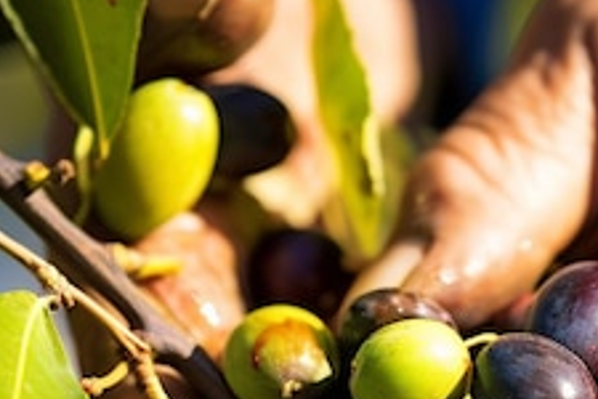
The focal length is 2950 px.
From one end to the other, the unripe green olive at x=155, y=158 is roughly 2.4 centimetres.
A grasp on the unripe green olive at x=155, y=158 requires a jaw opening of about 1.5 centimetres.
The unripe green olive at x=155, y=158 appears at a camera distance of 41.2 centimetres.
